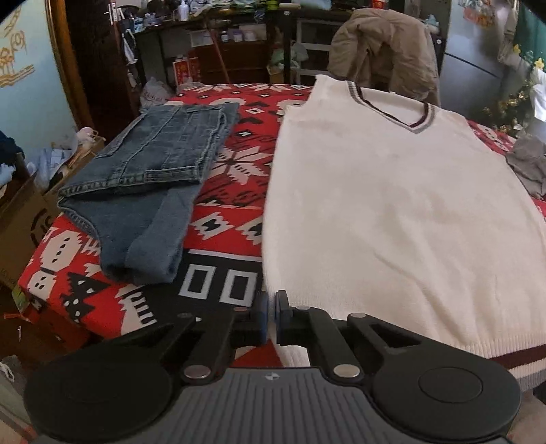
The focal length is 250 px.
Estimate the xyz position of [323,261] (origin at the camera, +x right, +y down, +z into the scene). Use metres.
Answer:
(0.039, 0.018, 0.194)

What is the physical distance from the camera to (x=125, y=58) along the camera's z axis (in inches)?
49.78

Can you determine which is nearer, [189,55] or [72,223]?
[72,223]

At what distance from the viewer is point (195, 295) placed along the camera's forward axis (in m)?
0.182

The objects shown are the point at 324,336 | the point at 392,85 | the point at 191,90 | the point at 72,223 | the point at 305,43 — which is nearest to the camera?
the point at 324,336

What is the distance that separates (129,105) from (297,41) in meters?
1.375

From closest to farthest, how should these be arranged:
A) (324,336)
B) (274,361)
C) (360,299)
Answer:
(324,336)
(274,361)
(360,299)

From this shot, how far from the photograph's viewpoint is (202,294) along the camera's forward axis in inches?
7.19

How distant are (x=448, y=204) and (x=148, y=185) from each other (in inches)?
12.94

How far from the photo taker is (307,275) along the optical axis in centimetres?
18.7

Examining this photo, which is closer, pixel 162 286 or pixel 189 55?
pixel 162 286

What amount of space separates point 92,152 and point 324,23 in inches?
65.77

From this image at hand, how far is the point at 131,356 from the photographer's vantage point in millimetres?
60

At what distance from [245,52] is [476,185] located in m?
1.657

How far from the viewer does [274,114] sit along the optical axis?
0.388m

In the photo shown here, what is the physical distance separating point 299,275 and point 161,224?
0.117 meters

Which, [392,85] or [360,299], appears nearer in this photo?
[360,299]

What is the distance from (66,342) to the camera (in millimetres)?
232

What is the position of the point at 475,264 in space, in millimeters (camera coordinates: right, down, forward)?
(196, 25, 188)

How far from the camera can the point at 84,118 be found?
46.10 inches

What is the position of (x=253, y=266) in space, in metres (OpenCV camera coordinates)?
(-0.016, 0.022, 0.199)

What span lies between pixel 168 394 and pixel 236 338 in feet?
0.146

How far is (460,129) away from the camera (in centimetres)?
38.3
